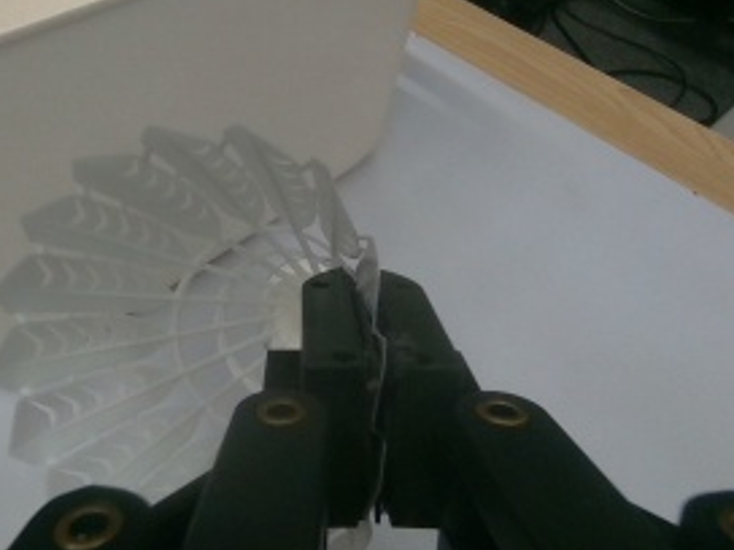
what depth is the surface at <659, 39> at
64.3 inches
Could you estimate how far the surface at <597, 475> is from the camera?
2.5 inches
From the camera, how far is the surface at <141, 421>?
5.9 inches
